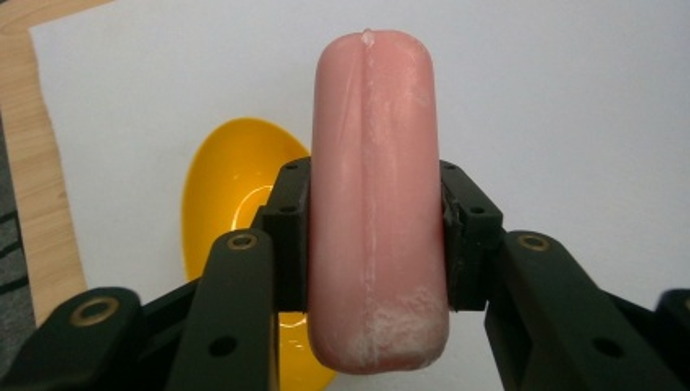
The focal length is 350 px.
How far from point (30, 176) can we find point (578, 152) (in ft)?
1.224

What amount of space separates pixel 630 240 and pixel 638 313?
18.9cm

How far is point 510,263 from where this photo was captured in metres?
0.072

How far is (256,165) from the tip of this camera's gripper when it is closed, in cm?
9.7

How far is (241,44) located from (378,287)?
0.794ft

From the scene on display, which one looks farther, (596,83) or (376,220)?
(596,83)

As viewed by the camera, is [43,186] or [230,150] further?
[43,186]

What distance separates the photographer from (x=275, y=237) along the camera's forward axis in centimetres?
8.1

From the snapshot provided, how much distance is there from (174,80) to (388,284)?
24.1 centimetres

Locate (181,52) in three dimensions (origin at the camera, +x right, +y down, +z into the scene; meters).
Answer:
(-0.121, -0.106, 0.260)

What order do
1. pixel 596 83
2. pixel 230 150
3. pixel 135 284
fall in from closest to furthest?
pixel 230 150 → pixel 135 284 → pixel 596 83

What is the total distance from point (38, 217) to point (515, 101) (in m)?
0.332

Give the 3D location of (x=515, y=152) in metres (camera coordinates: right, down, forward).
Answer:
(0.112, -0.029, 0.233)

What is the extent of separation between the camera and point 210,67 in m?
0.255

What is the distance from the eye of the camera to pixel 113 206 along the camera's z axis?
22.2cm

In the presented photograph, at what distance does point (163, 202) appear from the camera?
8.77 inches

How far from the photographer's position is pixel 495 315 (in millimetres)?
78

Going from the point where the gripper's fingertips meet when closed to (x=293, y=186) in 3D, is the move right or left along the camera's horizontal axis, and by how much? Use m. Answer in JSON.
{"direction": "left", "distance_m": 0.018}

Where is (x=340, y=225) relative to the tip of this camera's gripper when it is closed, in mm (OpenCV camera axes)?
(-6, 11, -26)

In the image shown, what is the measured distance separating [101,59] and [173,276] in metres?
0.176

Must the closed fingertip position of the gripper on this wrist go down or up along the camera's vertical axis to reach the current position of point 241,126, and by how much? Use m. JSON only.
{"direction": "up", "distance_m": 0.030}

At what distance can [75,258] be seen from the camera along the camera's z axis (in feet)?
0.722

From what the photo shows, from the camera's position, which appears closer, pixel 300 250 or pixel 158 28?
pixel 300 250

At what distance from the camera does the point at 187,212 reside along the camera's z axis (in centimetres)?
16.3

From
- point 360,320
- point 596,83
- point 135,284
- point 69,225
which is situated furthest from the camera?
point 596,83

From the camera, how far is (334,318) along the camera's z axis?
0.253 ft

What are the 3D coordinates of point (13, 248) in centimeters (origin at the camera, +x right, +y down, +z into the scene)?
(-91.4, 14.5, 96.7)
